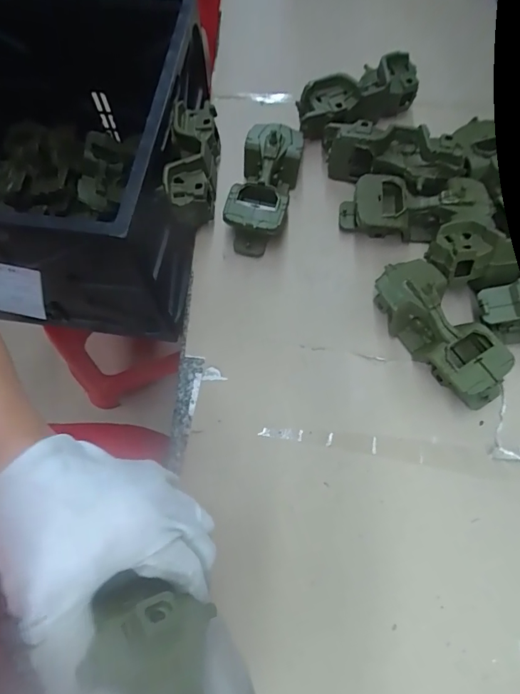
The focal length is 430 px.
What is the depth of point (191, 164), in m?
0.564
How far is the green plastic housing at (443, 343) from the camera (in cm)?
51.7
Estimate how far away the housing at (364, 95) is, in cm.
63.3
